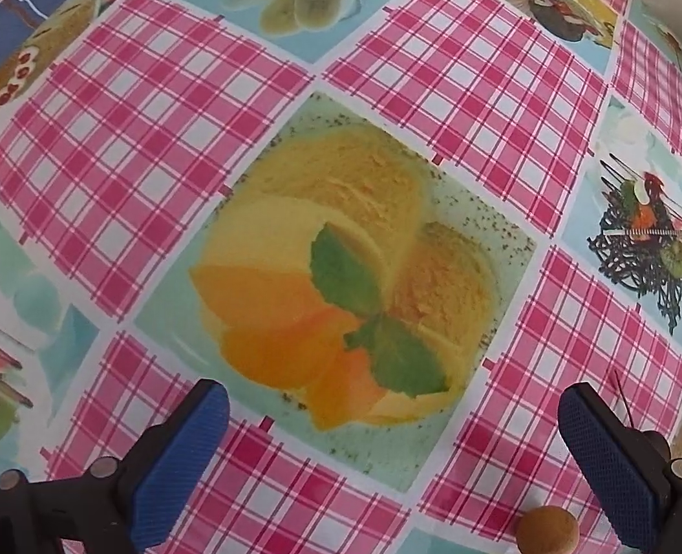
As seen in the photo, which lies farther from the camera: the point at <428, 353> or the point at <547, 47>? The point at <547, 47>
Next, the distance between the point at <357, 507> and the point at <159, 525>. 7.7 cm
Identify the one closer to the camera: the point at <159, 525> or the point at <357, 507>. The point at <159, 525>
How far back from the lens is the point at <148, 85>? 14.4 cm
